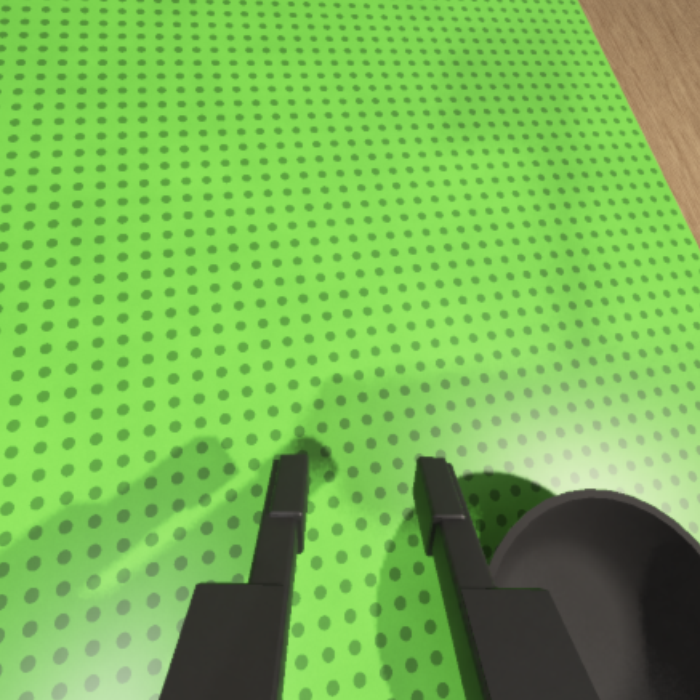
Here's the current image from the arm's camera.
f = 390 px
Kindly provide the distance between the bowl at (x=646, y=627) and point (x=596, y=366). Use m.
0.105 metres.
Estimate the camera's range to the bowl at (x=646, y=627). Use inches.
6.5 inches.
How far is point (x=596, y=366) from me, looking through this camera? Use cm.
19.6 centimetres.
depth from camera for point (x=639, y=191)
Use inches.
9.1 inches.
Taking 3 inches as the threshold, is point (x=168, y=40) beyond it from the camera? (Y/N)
Y.
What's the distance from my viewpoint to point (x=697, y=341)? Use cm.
21.0 centimetres.
